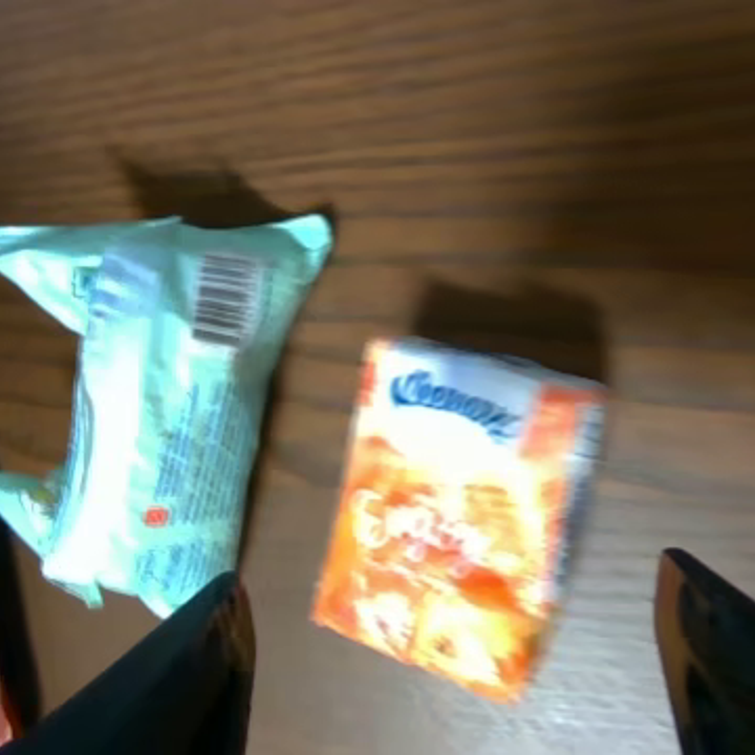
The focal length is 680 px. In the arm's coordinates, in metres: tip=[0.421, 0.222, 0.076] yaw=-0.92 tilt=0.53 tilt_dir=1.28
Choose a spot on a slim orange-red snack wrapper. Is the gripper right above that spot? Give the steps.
Slim orange-red snack wrapper: pixel (475, 428)
Going straight down, the gripper lands at: (515, 536)
Gap right in the image: about -0.008 m
Gap up in the image: about 0.022 m
Image right, in the arm's axes = (cos(yaw), sin(yaw)) = (cos(-0.92), sin(-0.92)) = (0.606, -0.796)
Image up, in the arm's axes = (-sin(yaw), cos(yaw)) = (0.796, 0.606)
Move = gap right * image right + gap up * image up = -0.008 * (0.606, -0.796) + 0.022 * (0.796, 0.606) = (0.013, 0.020) m
New position = tip + move = (0.421, 0.222) + (0.013, 0.020) = (0.434, 0.242) m
Distance to move = sqrt(0.013^2 + 0.020^2) = 0.024 m
Lined up (within 0.02 m)? 0.024 >= 0.02, so no
